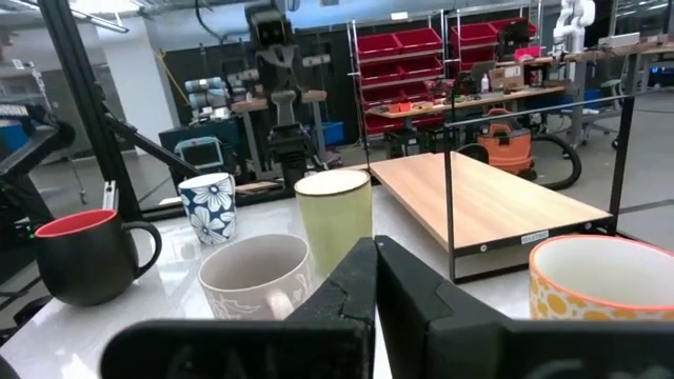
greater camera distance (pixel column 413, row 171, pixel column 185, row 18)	pixel column 185, row 18
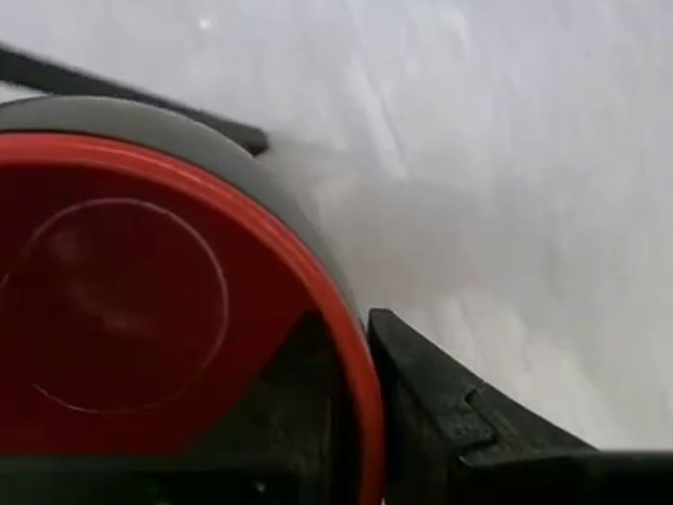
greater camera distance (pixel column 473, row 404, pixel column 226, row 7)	pixel column 226, row 7
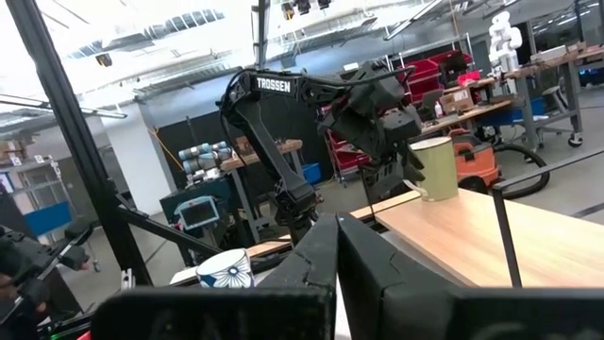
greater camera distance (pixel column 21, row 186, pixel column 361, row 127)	pixel column 21, row 186
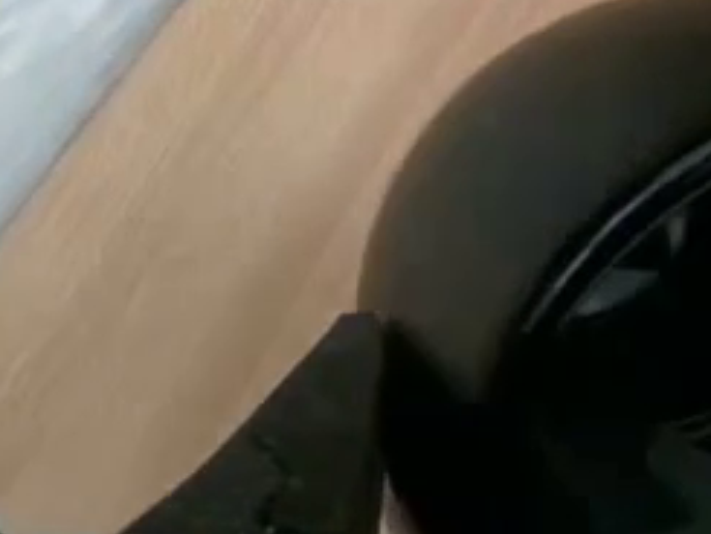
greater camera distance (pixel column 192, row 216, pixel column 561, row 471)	pixel column 192, row 216
